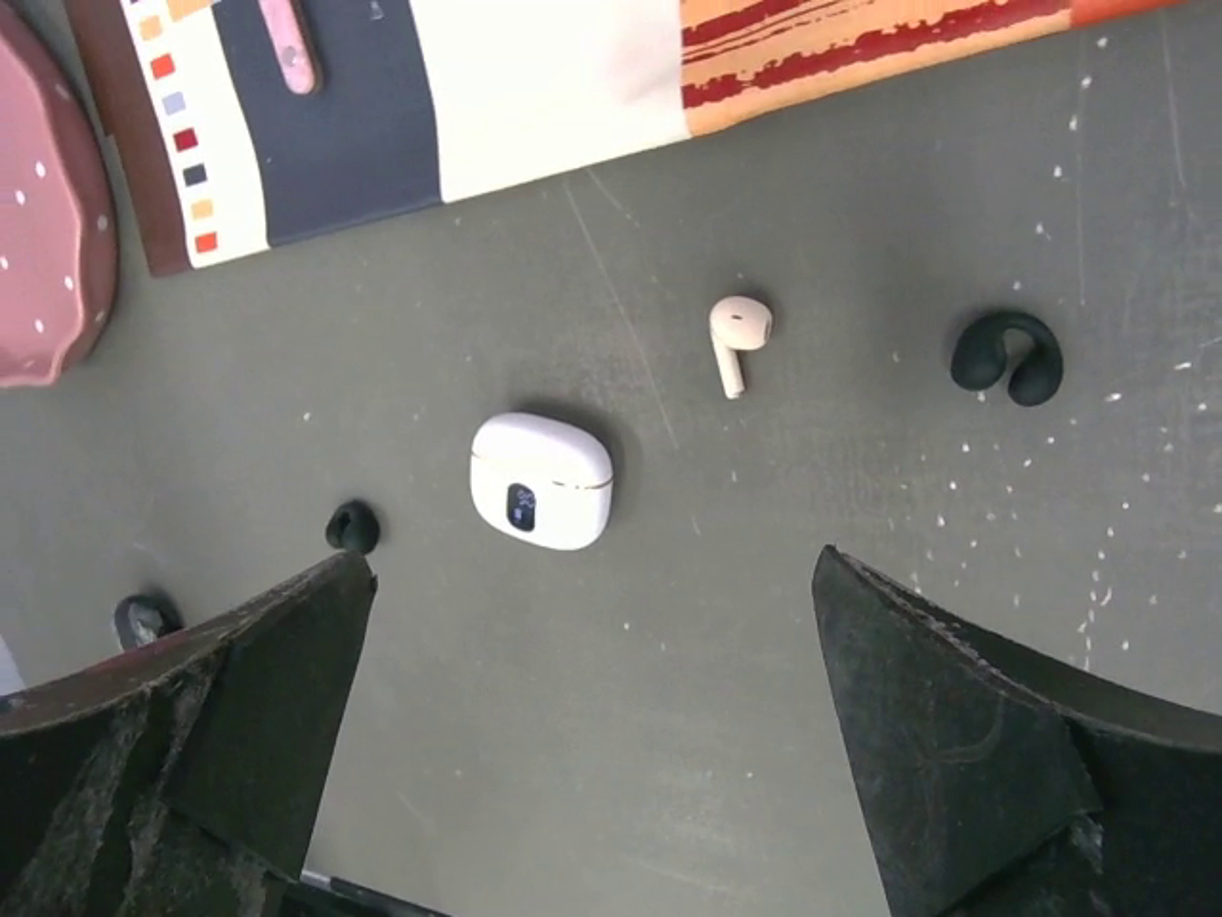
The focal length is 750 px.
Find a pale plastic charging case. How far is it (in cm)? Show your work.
Location: (541, 472)
Opposite edges: (472, 462), (610, 500)
Span in pixels = sqrt((610 - 472)**2 + (500 - 462)**2) = 143 px
Real span ~ 5.2 cm
Distance from the camera = focal length * real span / span in pixels = 750 * 5.2 / 143 = 27.3 cm
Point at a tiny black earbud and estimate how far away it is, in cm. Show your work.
Location: (354, 530)
Opposite edges: (329, 521), (380, 530)
Span in pixels = sqrt((380 - 329)**2 + (530 - 521)**2) = 52 px
Real span ~ 2.4 cm
Distance from the camera = focal length * real span / span in pixels = 750 * 2.4 / 52 = 34.6 cm
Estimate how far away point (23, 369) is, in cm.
39.3
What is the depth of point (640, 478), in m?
0.263
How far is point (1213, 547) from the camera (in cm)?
19.2
